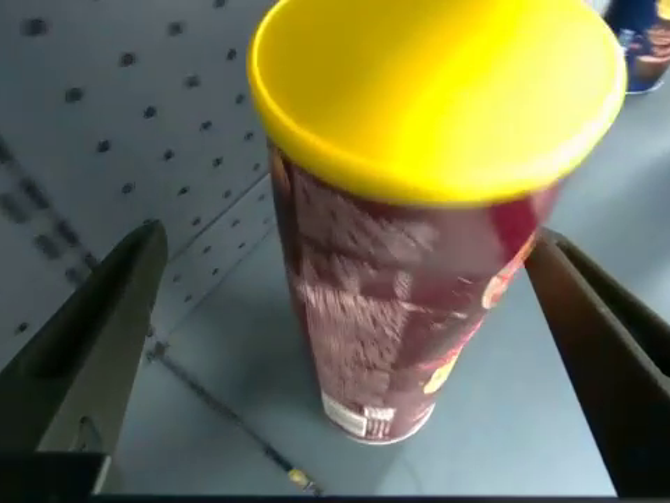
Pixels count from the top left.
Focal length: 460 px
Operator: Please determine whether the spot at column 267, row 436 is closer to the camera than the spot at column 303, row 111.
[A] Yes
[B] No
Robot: B
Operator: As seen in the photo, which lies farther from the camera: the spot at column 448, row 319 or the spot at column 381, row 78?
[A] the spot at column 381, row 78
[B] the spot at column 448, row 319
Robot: B
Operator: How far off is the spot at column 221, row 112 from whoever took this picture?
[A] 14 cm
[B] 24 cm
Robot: B
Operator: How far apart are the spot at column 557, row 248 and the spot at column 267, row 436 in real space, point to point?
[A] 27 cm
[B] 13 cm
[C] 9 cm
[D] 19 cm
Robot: D
